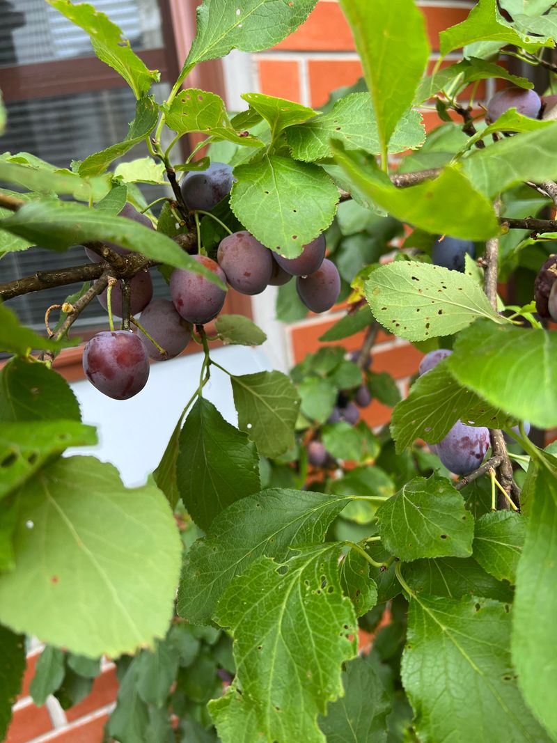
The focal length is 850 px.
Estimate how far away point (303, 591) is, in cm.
32.9
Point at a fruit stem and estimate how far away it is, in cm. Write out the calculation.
Location: (109, 302)
Endpoints: (110, 276), (111, 332)
Span in pixels = sqrt((111 - 110)^2 + (332 - 276)^2) = 56 px
True span ≈ 2.2 cm
Depth = focal length * true span / span in pixels = 850 * 2.2 / 56 = 33.4 cm
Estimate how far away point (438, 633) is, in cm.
32.1
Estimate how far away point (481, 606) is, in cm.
32.2
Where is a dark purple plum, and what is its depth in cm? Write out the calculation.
Location: (117, 363)
Endpoints: (98, 333), (134, 394)
Span in pixels = sqrt((134 - 98)^2 + (394 - 333)^2) = 71 px
True span ≈ 2.9 cm
Depth = focal length * true span / span in pixels = 850 * 2.9 / 71 = 34.7 cm
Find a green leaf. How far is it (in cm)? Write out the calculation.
Location: (250, 542)
Endpoints: (179, 592), (335, 496)
Span in pixels = sqrt((335 - 179)^2 + (592 - 496)^2) = 183 px
True span ≈ 8.1 cm
Depth = focal length * true span / span in pixels = 850 * 8.1 / 183 = 37.6 cm
